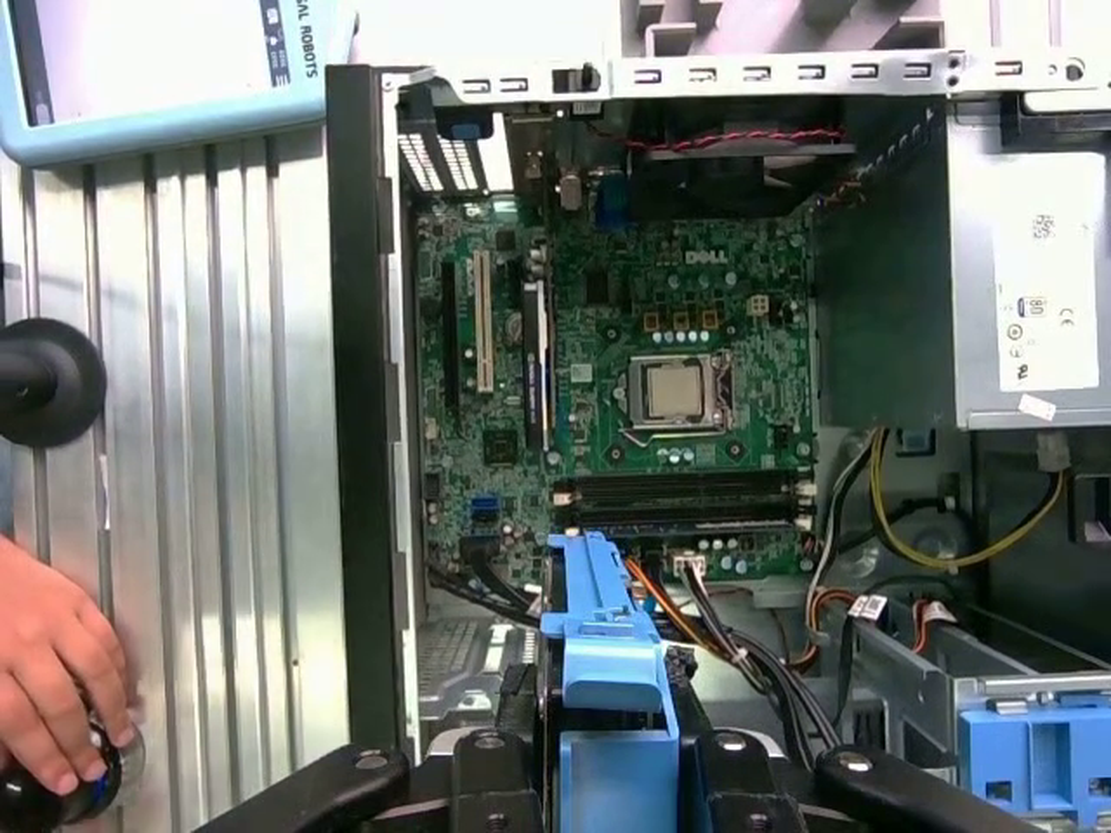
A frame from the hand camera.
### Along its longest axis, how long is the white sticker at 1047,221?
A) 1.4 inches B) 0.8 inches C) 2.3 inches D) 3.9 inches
D) 3.9 inches

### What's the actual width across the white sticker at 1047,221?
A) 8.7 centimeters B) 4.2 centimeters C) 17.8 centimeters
B) 4.2 centimeters

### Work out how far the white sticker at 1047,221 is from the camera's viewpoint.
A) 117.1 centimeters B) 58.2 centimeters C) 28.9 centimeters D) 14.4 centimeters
C) 28.9 centimeters

